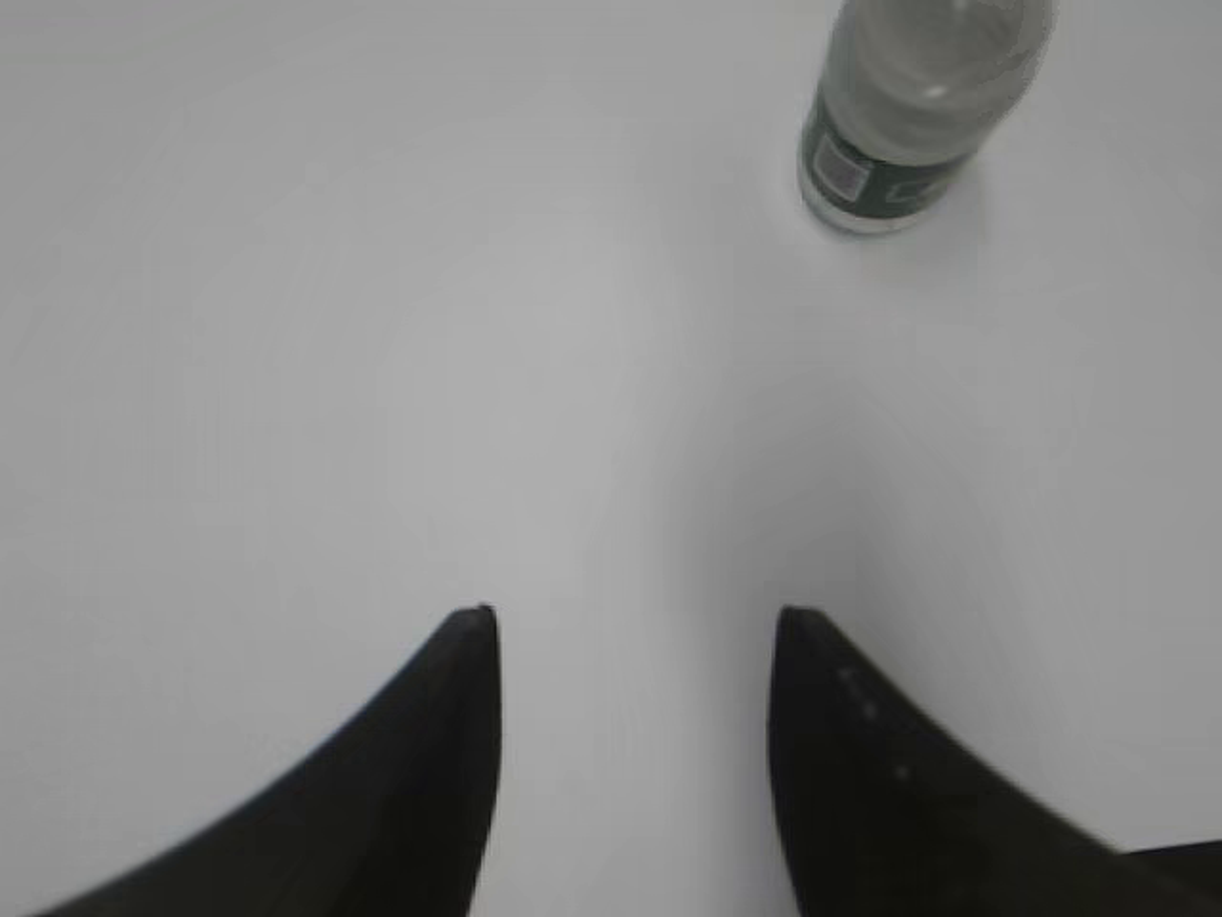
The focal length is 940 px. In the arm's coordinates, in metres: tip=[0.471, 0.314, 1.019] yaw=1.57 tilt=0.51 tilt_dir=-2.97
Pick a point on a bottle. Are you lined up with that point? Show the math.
Bottle: pixel (923, 75)
Where the gripper would land: (682, 605)
Error right in the image ~ 0.068 m
Error up in the image ~ 0.147 m
Image right, in the arm's axes = (cos(yaw), sin(yaw)) = (cos(1.57), sin(1.57)) = (0.001, 1.000)
Image up, in the arm's axes = (-sin(yaw), cos(yaw)) = (-1.000, 0.001)
Move = error right * image right + error up * image up = 0.068 * (0.001, 1.000) + 0.147 * (-1.000, 0.001) = (-0.147, 0.068) m
New position = tip + move = (0.471, 0.314) + (-0.147, 0.068) = (0.324, 0.382) m
Distance to move = sqrt((-0.147)**2 + 0.068**2) = 0.162 m
Lined up (within 0.02 m)? 0.162 >= 0.02, so no
